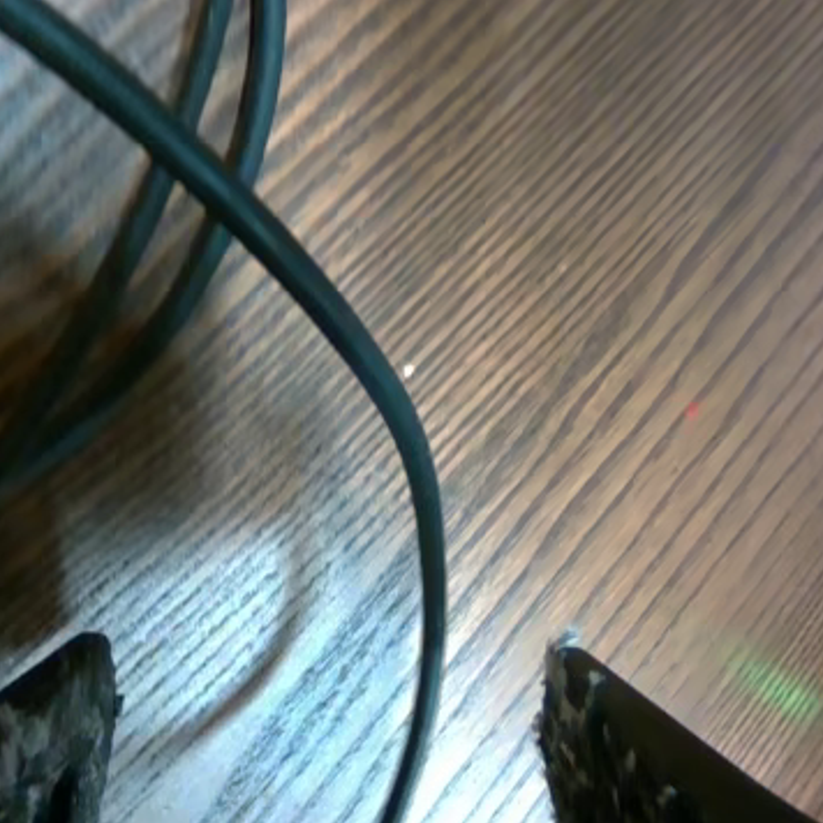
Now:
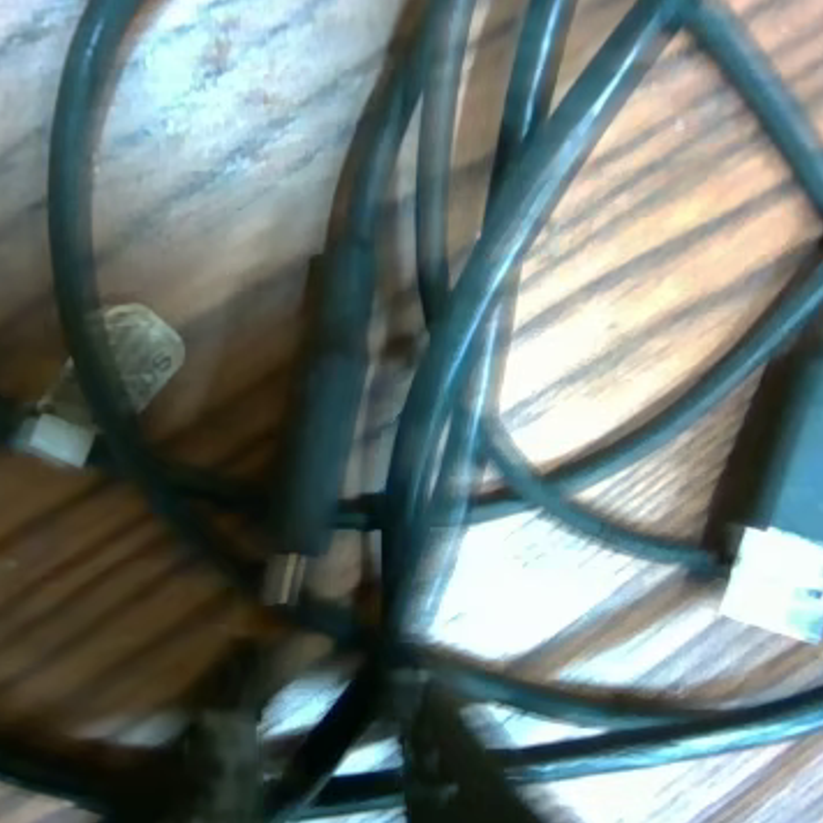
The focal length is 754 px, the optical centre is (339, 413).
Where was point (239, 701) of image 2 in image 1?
on the gripper
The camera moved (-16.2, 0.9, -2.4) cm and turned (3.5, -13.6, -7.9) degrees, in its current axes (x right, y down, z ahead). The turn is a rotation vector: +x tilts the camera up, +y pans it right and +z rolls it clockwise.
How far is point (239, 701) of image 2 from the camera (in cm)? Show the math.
Same point in image 1: it moves with the camera, so can't triangulate
Depth by eye ≈ 8.3 cm
